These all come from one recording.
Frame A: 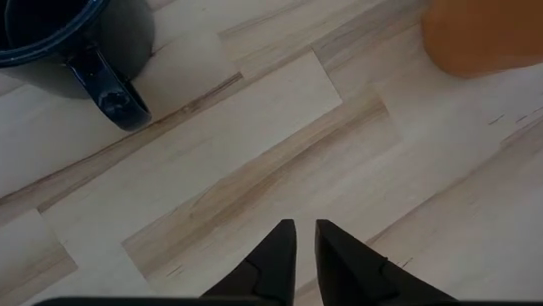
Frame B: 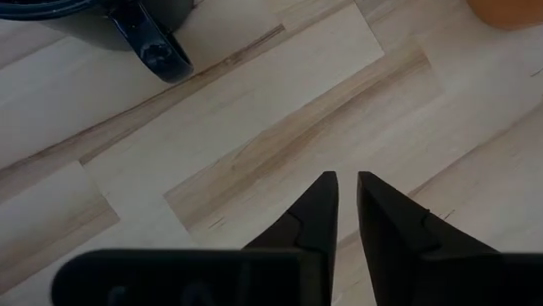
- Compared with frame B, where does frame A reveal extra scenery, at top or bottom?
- Top
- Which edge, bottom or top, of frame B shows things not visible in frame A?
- Bottom
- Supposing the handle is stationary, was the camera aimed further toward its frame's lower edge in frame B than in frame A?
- Yes
